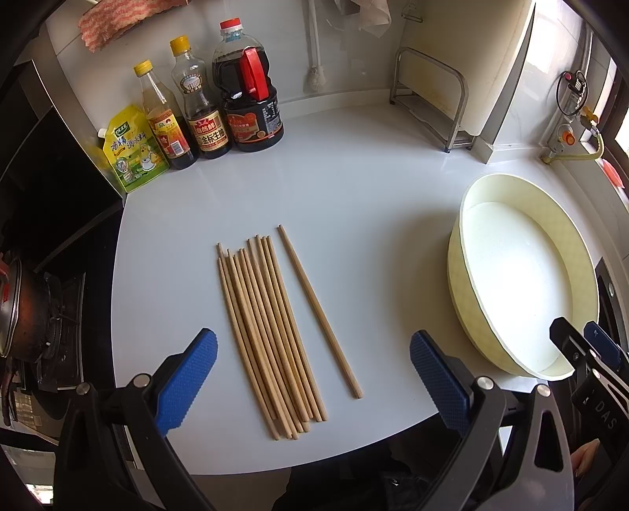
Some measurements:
> Depth of pixel (454, 96) from the viewer? No need to be exact. Tell me briefly.
Along the camera's viewing axis, pixel (454, 96) is 30 cm out.
> Pixel (278, 444) is how far from the camera? No need to be exact. Use a full sentence.
The distance from the camera to pixel (278, 444) comes out to 21 cm.
> Pixel (351, 328) — depth? No need to be exact. Tell me briefly.
Pixel (351, 328) lies at roughly 26 cm from the camera.
> So how far is pixel (278, 444) from pixel (228, 359)? No need to be exact. Use a full sentence.
Taking depth into account, pixel (278, 444) and pixel (228, 359) are 12 cm apart.
> Between pixel (471, 317) and pixel (339, 286), what's closest to the camera? Use a full sentence.
Looking at pixel (471, 317) and pixel (339, 286), what sits nearer the lens is pixel (471, 317).
